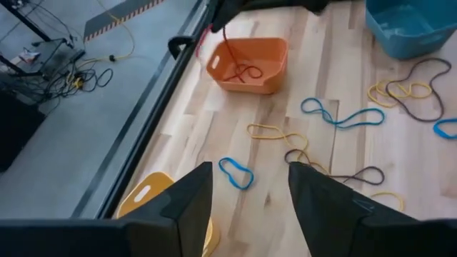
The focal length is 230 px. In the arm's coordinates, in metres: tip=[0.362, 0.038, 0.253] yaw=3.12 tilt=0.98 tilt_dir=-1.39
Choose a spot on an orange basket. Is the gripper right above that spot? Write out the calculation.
Orange basket: pixel (249, 64)
Where the gripper would land: (293, 247)
Gap right in the picture ≈ -0.041 m
Gap up in the picture ≈ 0.362 m
Picture right, in the arm's axes = (cos(yaw), sin(yaw)) = (cos(3.12), sin(3.12)) = (-1.000, 0.022)
Picture up, in the arm's axes = (-sin(yaw), cos(yaw)) = (-0.022, -1.000)
Move = gap right × picture right + gap up × picture up = -0.041 × (-1.000, 0.022) + 0.362 × (-0.022, -1.000) = (0.033, -0.363) m
Target = tip + move = (0.362, 0.038) + (0.033, -0.363) = (0.395, -0.325) m
Distance to move = √(0.033² + (-0.363)²) = 0.364 m
Lined up (within 0.02 m)? 0.364 ≥ 0.02, so no
